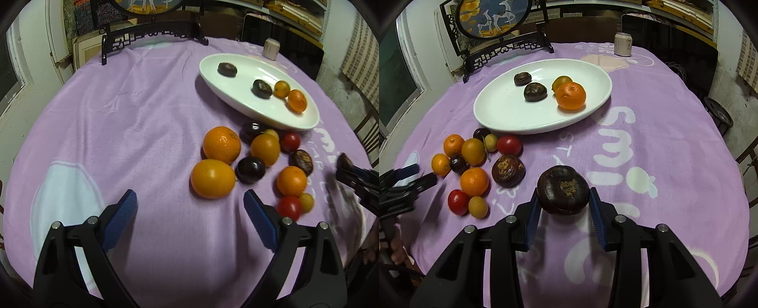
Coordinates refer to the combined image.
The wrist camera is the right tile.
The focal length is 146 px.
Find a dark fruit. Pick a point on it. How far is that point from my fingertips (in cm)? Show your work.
Where the fingertips would meet: pixel (568, 194), depth ~ 12.9 cm
Dark fruit: pixel (563, 193), depth ~ 10.1 cm
Forward = object depth - fingertip depth = 10.1 - 12.9 = -2.8 cm
Right of the fingertips ~ -0.4 cm
Down from the fingertips ~ -0.9 cm
Total distance = sqrt(forward**2 + right**2 + down**2) = sqrt((-2.8)**2 + (-0.4)**2 + (-0.9)**2) = 3.0 cm
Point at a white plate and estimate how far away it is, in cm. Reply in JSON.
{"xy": [497, 111], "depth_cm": 23.7}
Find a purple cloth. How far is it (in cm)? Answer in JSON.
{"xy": [663, 132], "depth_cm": 18.2}
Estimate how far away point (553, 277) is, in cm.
9.7
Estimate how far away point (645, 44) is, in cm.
187.2
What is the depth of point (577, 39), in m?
0.90
